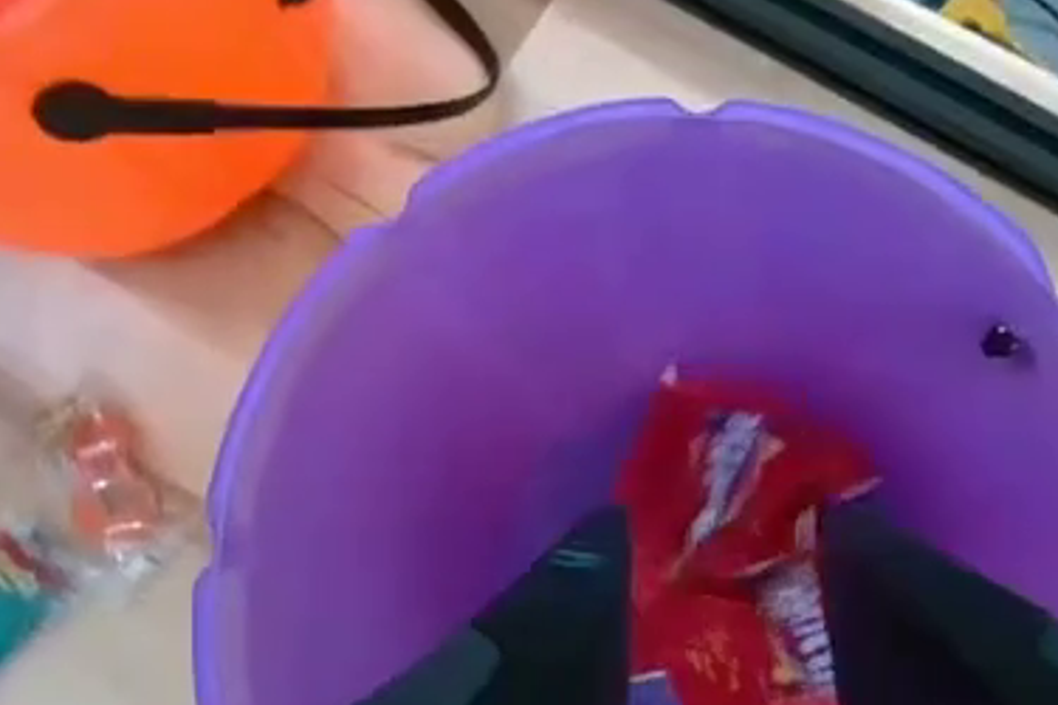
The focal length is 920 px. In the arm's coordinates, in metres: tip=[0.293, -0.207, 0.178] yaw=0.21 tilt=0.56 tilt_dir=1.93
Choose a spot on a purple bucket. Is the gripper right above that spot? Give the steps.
Purple bucket: at (650, 235)
Going straight down, the gripper lands at: (750, 565)
Offset right in the picture ≈ -0.020 m
Offset up in the picture ≈ 0.072 m
Picture right, in the arm's axes = (cos(yaw), sin(yaw)) = (cos(0.21), sin(0.21)) = (0.978, 0.208)
Picture up, in the arm's axes = (-sin(yaw), cos(yaw)) = (-0.208, 0.978)
Move = offset right × picture right + offset up × picture up = -0.020 × (0.978, 0.208) + 0.072 × (-0.208, 0.978) = (-0.035, 0.066) m
Target = tip + move = (0.293, -0.207) + (-0.035, 0.066) = (0.258, -0.141) m
Distance to move = √((-0.035)² + 0.066²) = 0.075 m
Lined up (within 0.02 m)? 0.075 ≥ 0.02, so no
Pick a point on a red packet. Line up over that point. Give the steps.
Red packet: at (737, 469)
Going straight down, the gripper lands at: (750, 565)
Offset right in the picture ≈ -0.003 m
Offset up in the picture ≈ 0.026 m
Picture right, in the arm's axes = (cos(yaw), sin(yaw)) = (cos(0.21), sin(0.21)) = (0.978, 0.208)
Picture up, in the arm's axes = (-sin(yaw), cos(yaw)) = (-0.208, 0.978)
Move = offset right × picture right + offset up × picture up = -0.003 × (0.978, 0.208) + 0.026 × (-0.208, 0.978) = (-0.008, 0.025) m
Target = tip + move = (0.293, -0.207) + (-0.008, 0.025) = (0.285, -0.182) m
Distance to move = √((-0.008)² + 0.025²) = 0.026 m
Lined up to begin with (within 0.02 m)? 0.026 ≥ 0.02, so no
